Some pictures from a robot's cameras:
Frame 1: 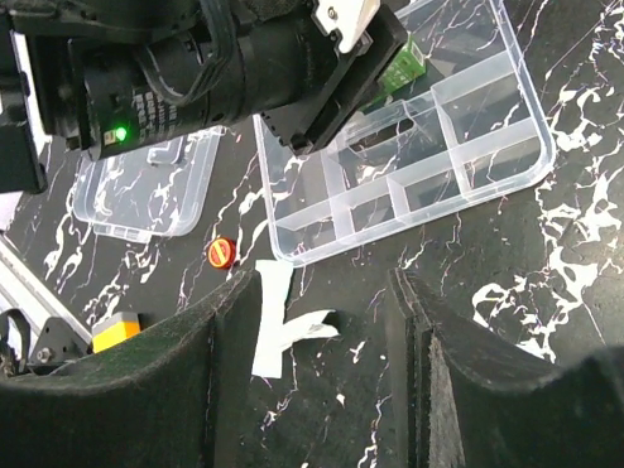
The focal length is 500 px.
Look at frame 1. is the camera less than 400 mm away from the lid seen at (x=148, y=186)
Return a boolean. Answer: False
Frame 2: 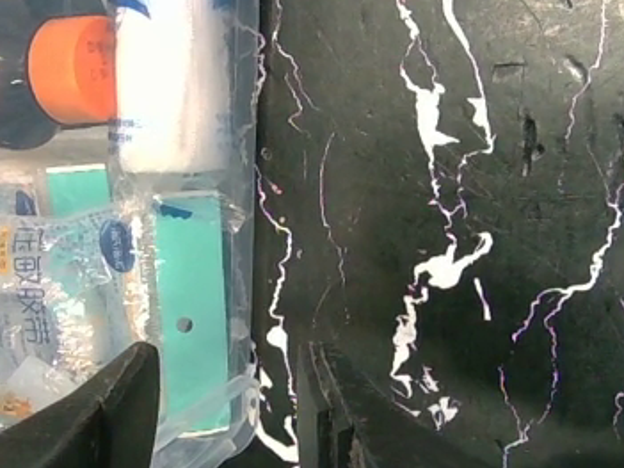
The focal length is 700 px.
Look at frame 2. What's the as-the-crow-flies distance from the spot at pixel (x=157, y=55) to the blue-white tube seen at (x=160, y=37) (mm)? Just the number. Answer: 4
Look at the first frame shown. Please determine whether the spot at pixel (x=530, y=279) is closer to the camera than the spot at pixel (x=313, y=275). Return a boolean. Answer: True
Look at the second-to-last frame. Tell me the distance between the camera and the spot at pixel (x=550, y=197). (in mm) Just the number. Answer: 290
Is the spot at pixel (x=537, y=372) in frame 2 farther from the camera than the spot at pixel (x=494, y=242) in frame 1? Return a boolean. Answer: False
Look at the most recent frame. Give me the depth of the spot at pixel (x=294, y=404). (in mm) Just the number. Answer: 214
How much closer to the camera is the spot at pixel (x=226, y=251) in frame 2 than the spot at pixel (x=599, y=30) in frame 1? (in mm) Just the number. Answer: 81
